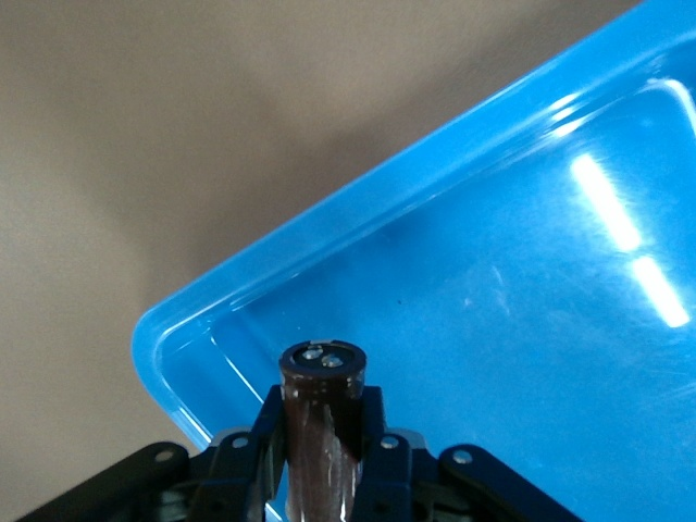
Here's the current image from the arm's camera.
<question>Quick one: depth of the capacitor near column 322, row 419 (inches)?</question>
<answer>5.2 inches</answer>
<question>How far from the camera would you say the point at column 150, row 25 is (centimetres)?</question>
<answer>15.6 centimetres</answer>
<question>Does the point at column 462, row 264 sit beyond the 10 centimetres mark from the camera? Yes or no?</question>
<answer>yes</answer>
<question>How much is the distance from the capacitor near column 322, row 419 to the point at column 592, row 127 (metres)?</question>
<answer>0.131 metres</answer>
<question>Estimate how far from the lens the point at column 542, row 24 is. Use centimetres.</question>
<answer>13.4 centimetres</answer>
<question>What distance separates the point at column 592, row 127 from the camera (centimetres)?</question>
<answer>14.0 centimetres</answer>
